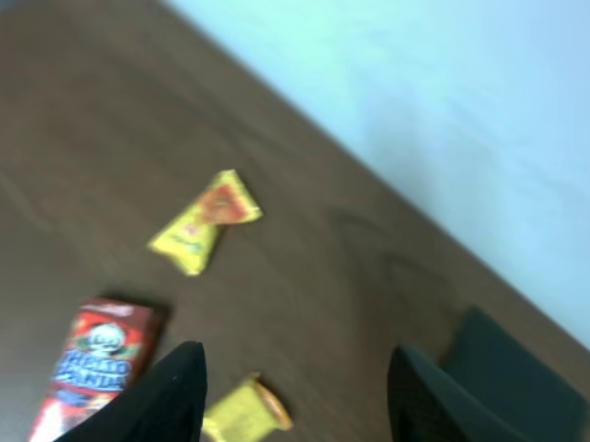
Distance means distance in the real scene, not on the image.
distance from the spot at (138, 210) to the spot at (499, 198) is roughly 44 cm
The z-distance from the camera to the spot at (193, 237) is 45 cm.
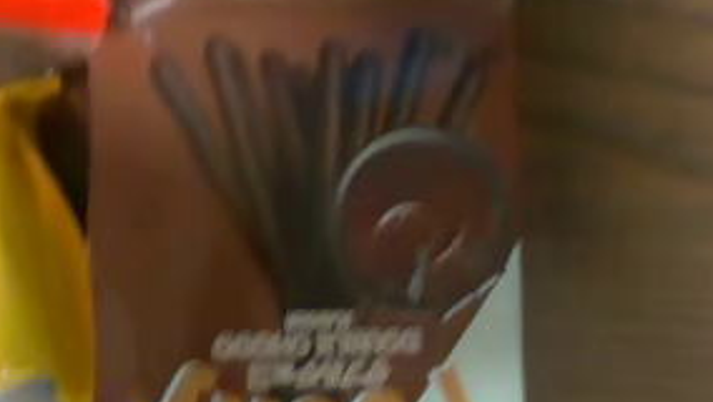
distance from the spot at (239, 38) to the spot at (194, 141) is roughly 2 cm
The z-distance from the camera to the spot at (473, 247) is 14 cm.
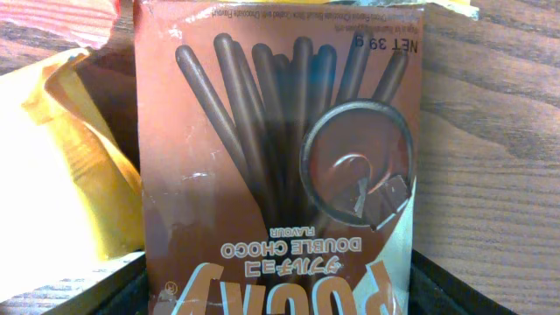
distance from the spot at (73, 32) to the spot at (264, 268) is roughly 10 cm
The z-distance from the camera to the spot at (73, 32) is 9 cm.
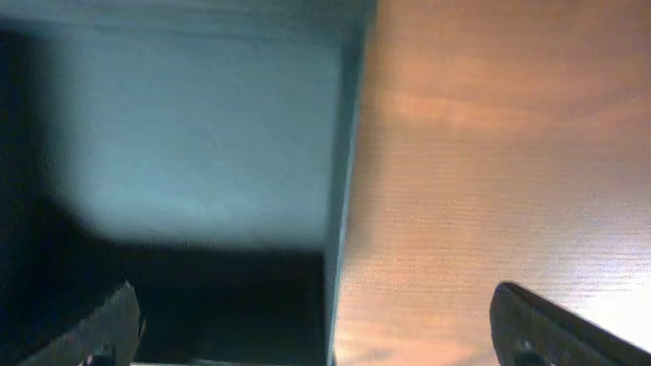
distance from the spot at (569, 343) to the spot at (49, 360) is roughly 9 cm
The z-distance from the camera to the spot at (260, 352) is 21 cm.
